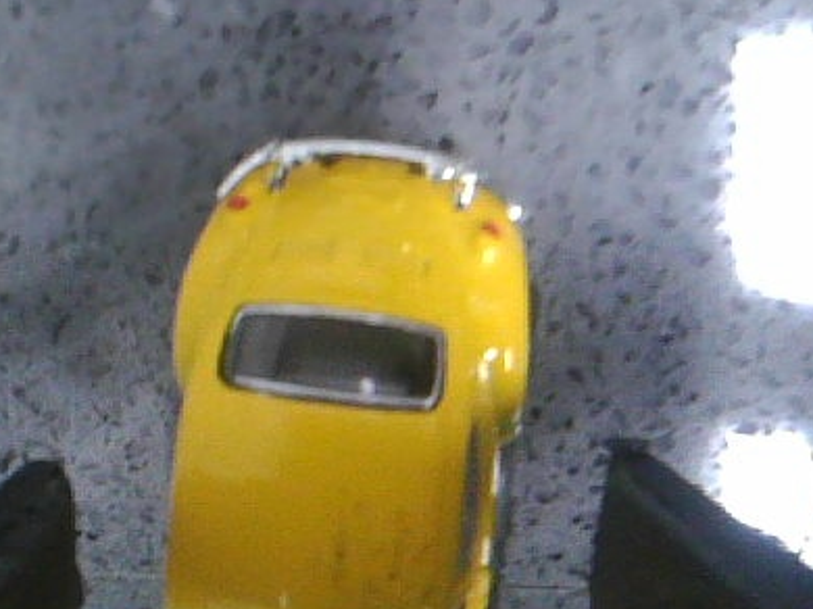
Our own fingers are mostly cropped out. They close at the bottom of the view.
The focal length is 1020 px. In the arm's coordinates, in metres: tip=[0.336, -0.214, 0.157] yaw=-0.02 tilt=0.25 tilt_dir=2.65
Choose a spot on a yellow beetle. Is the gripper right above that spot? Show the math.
Yellow beetle: at (351, 340)
Where the gripper would land: (322, 580)
Error right in the picture ≈ 0.001 m
Error up in the picture ≈ 0.027 m
Picture right, in the arm's axes = (cos(yaw), sin(yaw)) = (cos(-0.02), sin(-0.02)) = (1.000, -0.020)
Picture up, in the arm's axes = (-sin(yaw), cos(yaw)) = (0.020, 1.000)
Move = error right * picture right + error up * picture up = 0.001 * (1.000, -0.020) + 0.027 * (0.020, 1.000) = (0.002, 0.027) m
New position = tip + move = (0.336, -0.214) + (0.002, 0.027) = (0.338, -0.187) m
Length of the move = sqrt(0.002^2 + 0.027^2) = 0.027 m
Lined up (within 0.02 m)? 0.027 >= 0.02, so no
